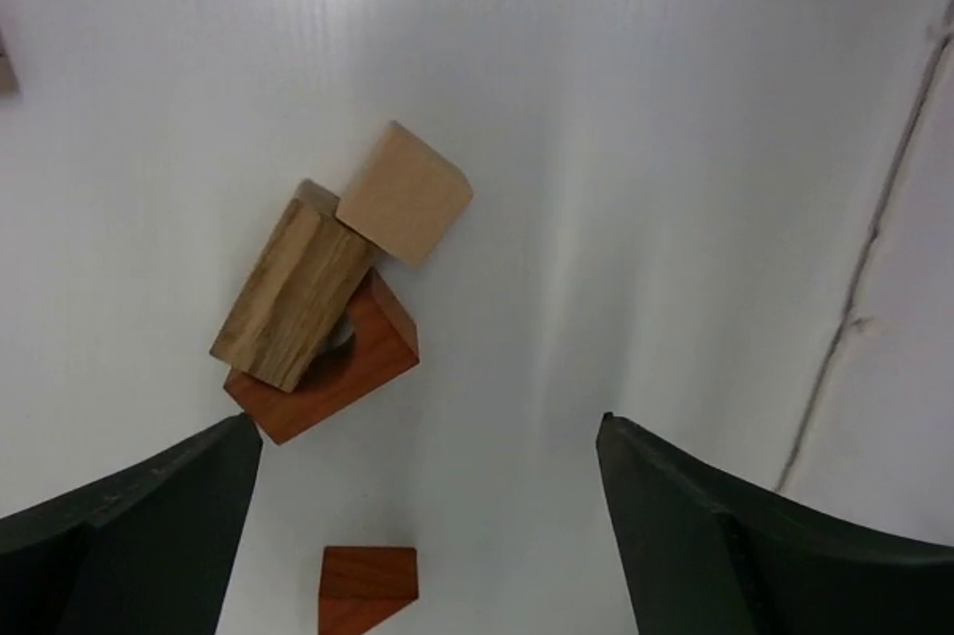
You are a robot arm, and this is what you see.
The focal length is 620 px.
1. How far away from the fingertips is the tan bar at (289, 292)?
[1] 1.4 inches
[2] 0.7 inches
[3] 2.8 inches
3
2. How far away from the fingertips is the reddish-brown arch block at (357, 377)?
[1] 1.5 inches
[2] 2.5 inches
2
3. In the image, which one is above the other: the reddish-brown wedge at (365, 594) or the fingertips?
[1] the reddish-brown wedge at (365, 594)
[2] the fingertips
2
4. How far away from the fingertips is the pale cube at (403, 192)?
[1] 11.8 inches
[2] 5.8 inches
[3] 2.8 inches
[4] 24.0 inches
3
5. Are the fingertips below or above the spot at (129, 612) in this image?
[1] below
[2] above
2
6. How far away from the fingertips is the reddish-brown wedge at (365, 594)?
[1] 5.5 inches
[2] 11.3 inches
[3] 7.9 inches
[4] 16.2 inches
1
